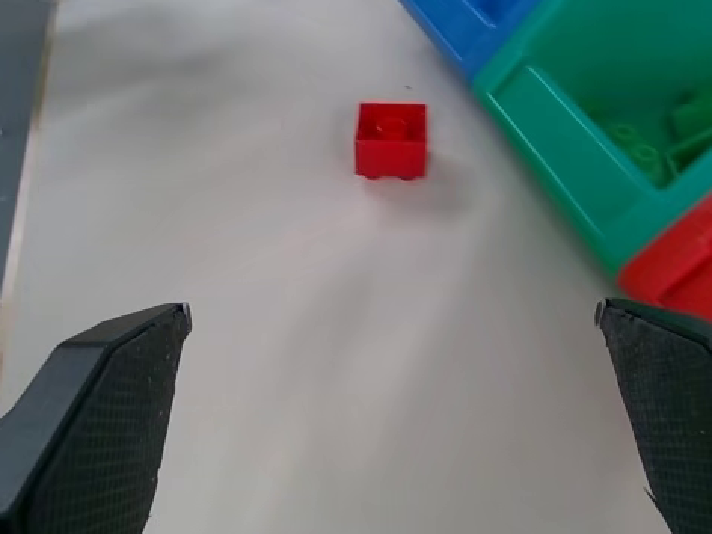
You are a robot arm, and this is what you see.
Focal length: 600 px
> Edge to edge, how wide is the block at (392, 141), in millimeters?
33 mm
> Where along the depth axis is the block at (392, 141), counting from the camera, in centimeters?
26.4 cm
